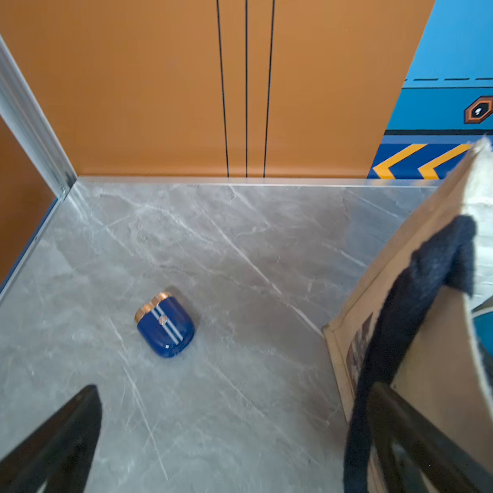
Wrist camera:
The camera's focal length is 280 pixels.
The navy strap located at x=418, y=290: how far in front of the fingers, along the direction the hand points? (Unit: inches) Around 0.9 in to go.
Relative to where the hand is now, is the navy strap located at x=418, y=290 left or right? Right for the navy strap located at x=418, y=290.
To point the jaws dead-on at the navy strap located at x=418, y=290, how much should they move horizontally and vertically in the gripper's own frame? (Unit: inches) You'd move 2.7 in to the right and 1.0 in up.
